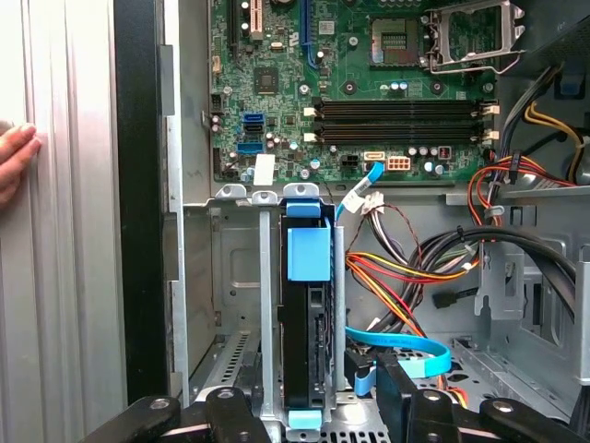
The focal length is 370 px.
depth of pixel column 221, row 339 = 32.9 centimetres
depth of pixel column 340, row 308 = 19.0 centimetres
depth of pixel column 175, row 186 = 16.8 centimetres
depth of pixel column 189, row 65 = 26.7 centimetres
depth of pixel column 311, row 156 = 31.5 centimetres
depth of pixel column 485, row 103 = 30.1 centimetres
